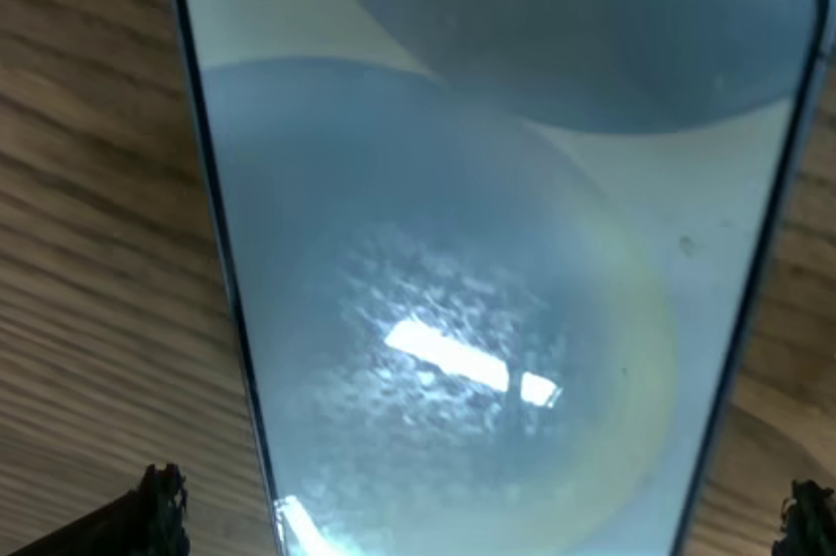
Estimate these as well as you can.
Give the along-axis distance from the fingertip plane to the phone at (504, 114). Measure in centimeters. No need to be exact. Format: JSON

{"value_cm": 1}

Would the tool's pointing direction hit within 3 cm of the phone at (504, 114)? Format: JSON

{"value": false}

